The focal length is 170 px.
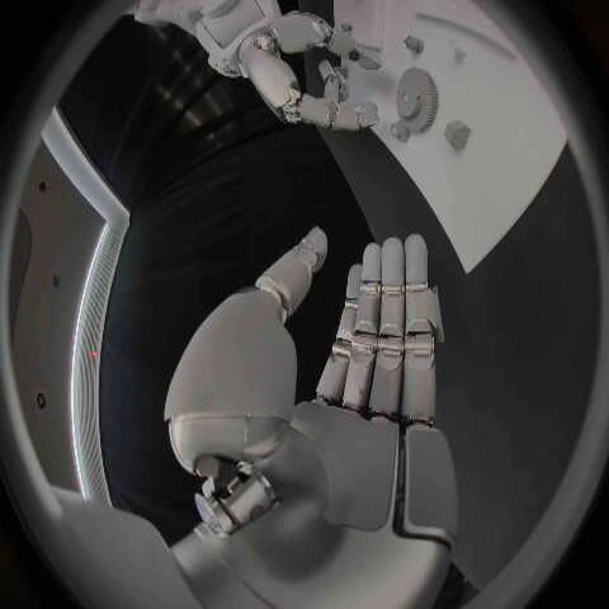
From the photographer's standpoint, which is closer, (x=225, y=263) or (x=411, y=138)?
(x=411, y=138)

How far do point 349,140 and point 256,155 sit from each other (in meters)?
1.10

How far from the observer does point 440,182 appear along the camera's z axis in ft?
0.46

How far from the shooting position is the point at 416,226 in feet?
0.68

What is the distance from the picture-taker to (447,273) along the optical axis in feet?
0.56

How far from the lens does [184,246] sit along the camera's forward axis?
0.83 m

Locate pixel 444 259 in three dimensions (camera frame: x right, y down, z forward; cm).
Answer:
(17.0, -4.5, 17.1)

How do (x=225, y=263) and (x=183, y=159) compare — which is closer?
(x=225, y=263)

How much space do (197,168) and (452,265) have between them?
1.74 m

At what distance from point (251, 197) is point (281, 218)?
26.0 cm

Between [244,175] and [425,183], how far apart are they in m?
1.18

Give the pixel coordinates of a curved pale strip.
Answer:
(102, 272)

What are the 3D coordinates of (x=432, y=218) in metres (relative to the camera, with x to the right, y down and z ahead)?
(0.158, -0.088, 0.175)

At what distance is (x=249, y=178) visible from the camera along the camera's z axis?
984 millimetres

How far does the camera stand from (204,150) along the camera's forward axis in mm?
1100

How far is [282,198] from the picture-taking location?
0.89 metres

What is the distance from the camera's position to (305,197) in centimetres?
88.5

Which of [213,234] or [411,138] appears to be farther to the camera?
[213,234]
